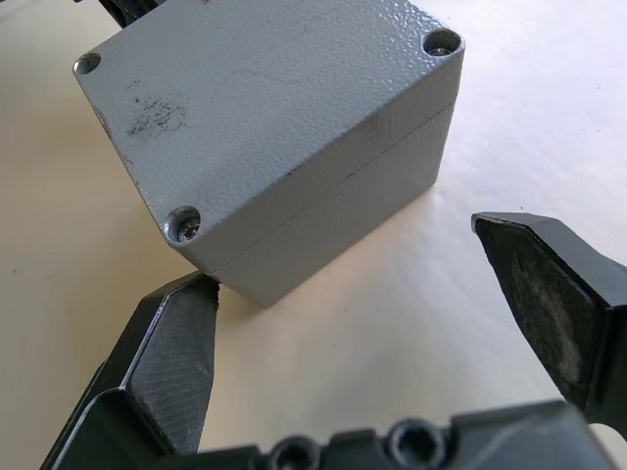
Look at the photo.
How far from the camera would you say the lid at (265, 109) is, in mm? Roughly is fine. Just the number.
83
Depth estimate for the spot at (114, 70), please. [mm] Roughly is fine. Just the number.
101
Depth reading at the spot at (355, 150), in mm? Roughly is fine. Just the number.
84
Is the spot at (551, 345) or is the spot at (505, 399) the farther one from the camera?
spot at (505, 399)
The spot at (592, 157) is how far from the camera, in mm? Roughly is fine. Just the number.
132
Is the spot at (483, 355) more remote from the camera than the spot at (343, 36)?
yep
